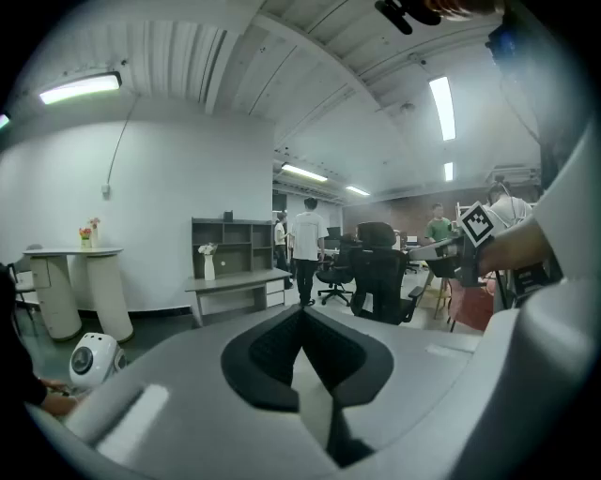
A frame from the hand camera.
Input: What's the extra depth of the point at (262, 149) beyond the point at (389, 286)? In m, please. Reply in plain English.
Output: 0.93 metres more distance.
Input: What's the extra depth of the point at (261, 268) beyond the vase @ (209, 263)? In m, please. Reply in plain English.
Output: 0.57 metres more distance.
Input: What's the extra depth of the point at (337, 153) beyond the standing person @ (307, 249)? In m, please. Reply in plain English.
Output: 0.93 metres more distance.
